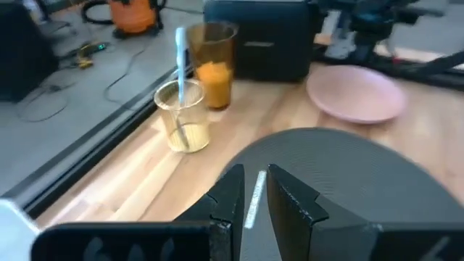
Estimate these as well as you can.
I need to point straight at the amber tumbler at (210,35). How much left/right, how much up/down?
Options: 2.2 inches right and 3.0 inches down | 2.2 inches left and 3.0 inches down | 2.2 inches right and 3.0 inches up | 2.2 inches left and 3.0 inches up
Answer: 2.2 inches left and 3.0 inches up
How much further along its pointing direction must the tool tip go to reach the level of the amber tumbler at (210,35)?
Options: 14.9 inches | 26.6 inches
Answer: 14.9 inches
